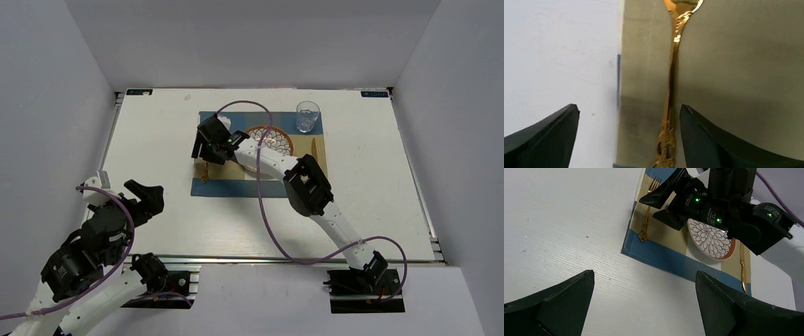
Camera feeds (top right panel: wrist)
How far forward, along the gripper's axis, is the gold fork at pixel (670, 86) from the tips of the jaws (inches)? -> Approximately 0.7 in.
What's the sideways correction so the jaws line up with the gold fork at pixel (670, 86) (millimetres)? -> It's 27 mm to the right.
